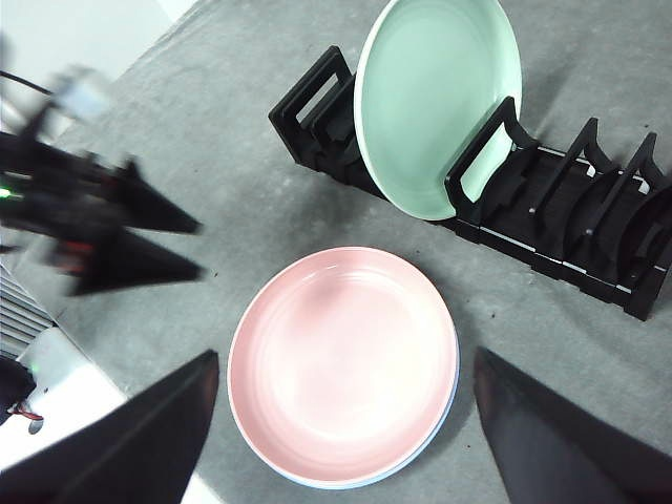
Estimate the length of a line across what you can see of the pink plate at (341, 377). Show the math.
Real size: about 19.8 cm
Opposite edges: (228, 368), (457, 368)
Size in pixels = 457 - 228 = 229 px
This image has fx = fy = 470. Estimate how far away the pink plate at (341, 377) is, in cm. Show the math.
Depth = focal length * real size / size in pixels = 470 * 19.8 / 229 = 40.6 cm
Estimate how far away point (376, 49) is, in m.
0.358
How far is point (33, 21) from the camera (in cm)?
128.2
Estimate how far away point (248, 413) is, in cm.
40.4
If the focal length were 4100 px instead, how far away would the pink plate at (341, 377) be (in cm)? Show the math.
Depth = focal length * real size / size in pixels = 4100 * 19.8 / 229 = 354.5 cm
